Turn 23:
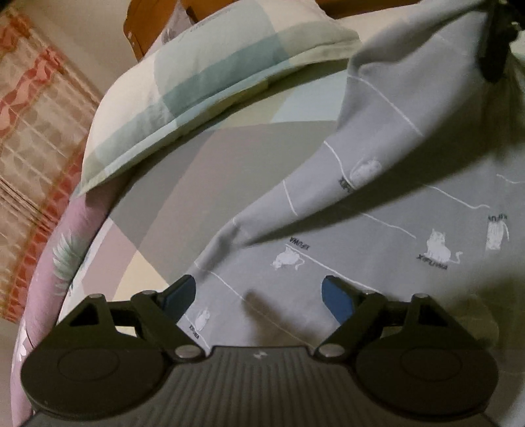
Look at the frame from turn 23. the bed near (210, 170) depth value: 0.332 meters
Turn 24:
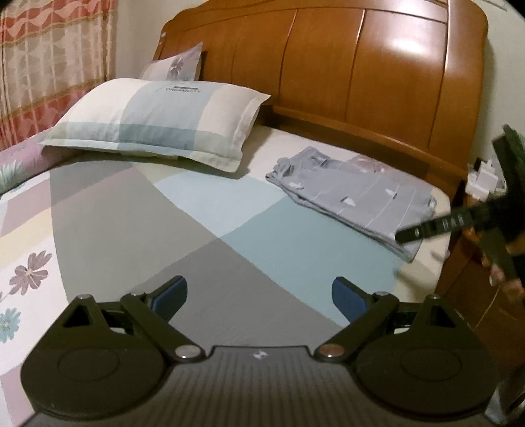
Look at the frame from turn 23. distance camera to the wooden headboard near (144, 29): 0.894 meters
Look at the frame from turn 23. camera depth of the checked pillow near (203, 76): 0.353 meters
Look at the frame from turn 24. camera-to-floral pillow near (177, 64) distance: 0.943 meters
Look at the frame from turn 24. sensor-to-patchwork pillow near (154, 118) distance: 0.524 meters
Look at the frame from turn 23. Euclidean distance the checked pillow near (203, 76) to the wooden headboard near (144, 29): 1.088 meters
